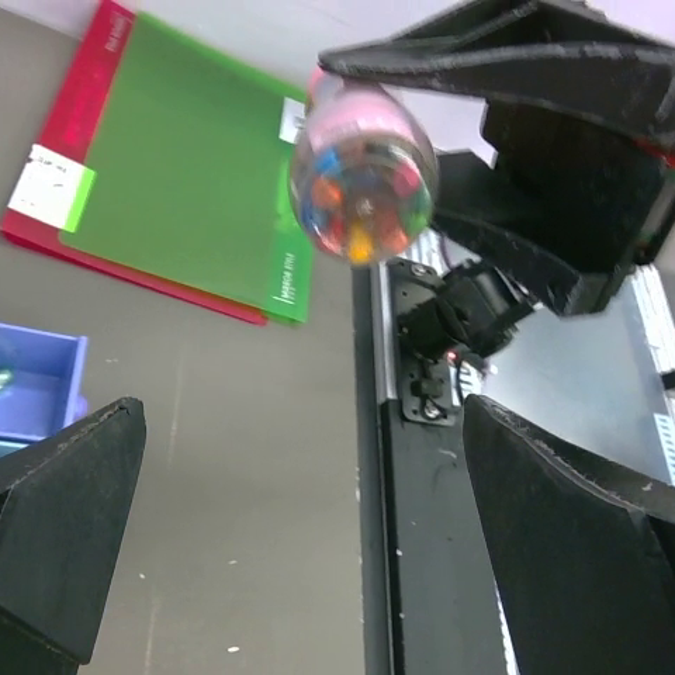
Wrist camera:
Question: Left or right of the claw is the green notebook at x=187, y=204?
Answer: left

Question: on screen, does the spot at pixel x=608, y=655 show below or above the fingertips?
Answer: below

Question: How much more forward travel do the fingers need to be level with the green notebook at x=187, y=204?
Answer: about 364 mm

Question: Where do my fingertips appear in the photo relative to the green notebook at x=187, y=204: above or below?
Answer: below

